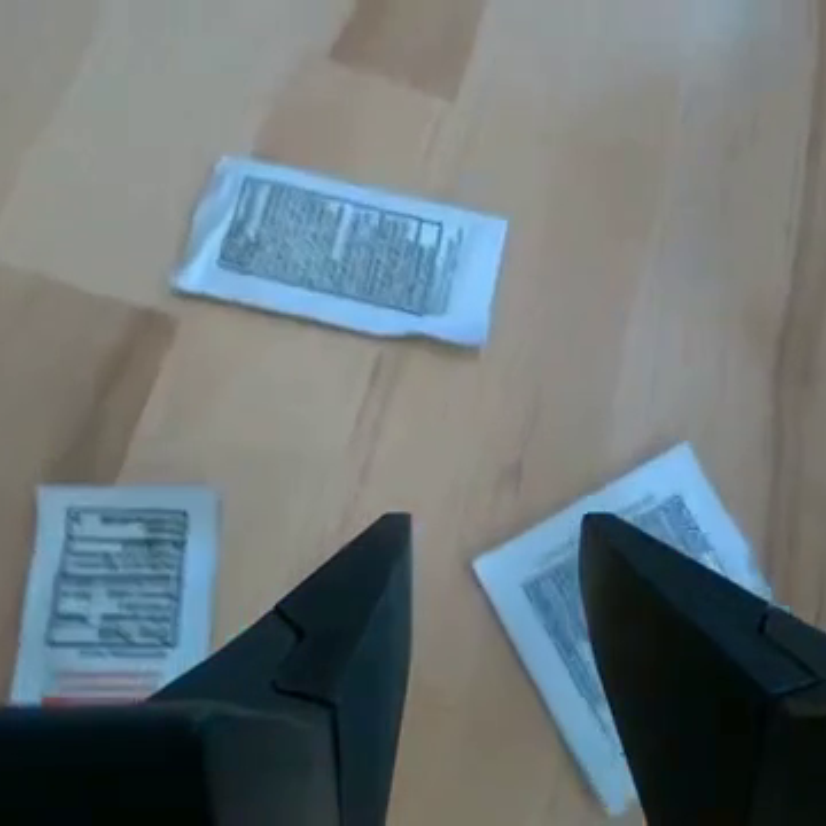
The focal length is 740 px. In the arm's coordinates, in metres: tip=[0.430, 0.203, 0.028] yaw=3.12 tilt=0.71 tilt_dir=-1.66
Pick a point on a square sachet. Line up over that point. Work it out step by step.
Square sachet: pixel (556, 602)
Where the gripper would land: (482, 573)
Offset right in the picture ≈ 0.014 m
Offset up in the picture ≈ -0.005 m
Picture right, in the arm's axes = (cos(yaw), sin(yaw)) = (cos(3.12), sin(3.12)) = (-1.000, 0.022)
Picture up, in the arm's axes = (-sin(yaw), cos(yaw)) = (-0.022, -1.000)
Move = offset right × picture right + offset up × picture up = 0.014 × (-1.000, 0.022) + (-0.005) × (-0.022, -1.000) = (-0.014, 0.005) m
Target = tip + move = (0.430, 0.203) + (-0.014, 0.005) = (0.416, 0.208) m
Distance to move = √((-0.014)² + 0.005²) = 0.015 m
Lined up before the move (within 0.02 m)? 0.015 < 0.02, so yes
